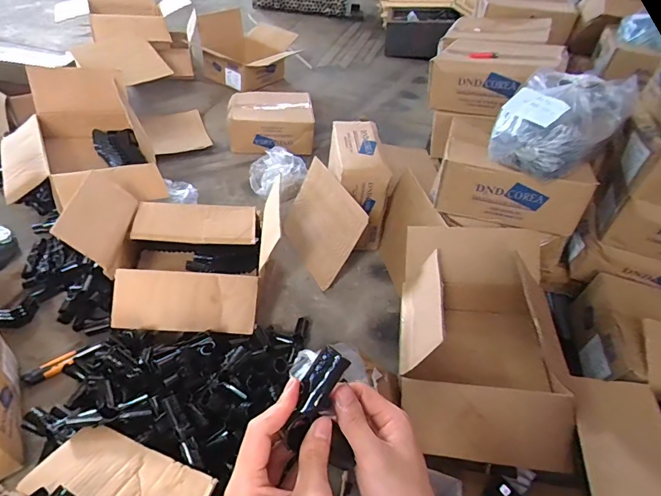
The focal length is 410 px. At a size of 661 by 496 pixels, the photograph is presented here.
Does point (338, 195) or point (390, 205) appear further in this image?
point (390, 205)

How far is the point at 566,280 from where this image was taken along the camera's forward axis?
1023 millimetres

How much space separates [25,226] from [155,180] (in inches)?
15.84

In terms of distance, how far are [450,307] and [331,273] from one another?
32.7 cm

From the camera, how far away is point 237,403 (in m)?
0.76

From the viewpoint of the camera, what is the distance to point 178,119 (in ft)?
6.08

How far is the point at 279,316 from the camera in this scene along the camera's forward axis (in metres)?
1.06

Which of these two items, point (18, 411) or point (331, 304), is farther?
point (331, 304)

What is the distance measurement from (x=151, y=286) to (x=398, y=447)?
2.430 ft

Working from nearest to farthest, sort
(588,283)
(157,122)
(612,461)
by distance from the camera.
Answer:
(612,461) → (588,283) → (157,122)

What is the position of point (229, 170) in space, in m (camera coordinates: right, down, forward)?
(-0.381, -0.292, 1.544)

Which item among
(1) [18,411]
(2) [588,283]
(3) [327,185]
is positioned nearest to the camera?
(1) [18,411]

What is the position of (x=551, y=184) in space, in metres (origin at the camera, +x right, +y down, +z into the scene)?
(0.448, -0.127, 0.826)

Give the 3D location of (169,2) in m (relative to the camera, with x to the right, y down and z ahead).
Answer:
(-0.833, -1.271, 2.111)

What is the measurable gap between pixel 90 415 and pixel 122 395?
65mm

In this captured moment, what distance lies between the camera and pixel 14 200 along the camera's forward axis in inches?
44.54

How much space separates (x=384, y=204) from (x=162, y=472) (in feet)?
2.75

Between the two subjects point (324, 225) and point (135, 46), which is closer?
point (324, 225)

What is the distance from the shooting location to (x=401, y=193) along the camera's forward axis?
1198 mm

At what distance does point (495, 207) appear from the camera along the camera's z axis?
0.95 m

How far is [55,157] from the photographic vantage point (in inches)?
53.02

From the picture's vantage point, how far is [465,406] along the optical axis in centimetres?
75.9

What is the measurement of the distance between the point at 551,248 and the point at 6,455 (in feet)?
3.73
